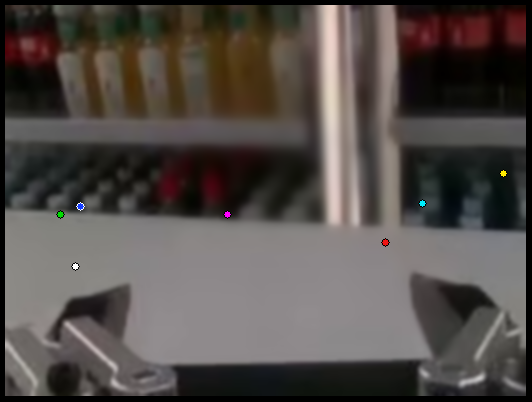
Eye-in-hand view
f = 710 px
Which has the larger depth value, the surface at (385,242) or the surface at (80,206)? The surface at (80,206)
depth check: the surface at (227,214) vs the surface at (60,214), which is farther The surface at (227,214)
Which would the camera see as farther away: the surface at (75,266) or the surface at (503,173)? The surface at (503,173)
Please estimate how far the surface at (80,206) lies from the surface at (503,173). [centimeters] 71.2 centimetres
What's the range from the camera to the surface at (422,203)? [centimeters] 108.7 centimetres
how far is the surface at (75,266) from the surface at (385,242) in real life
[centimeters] 22.2 centimetres
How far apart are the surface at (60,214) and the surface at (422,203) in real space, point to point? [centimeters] 63.5 centimetres
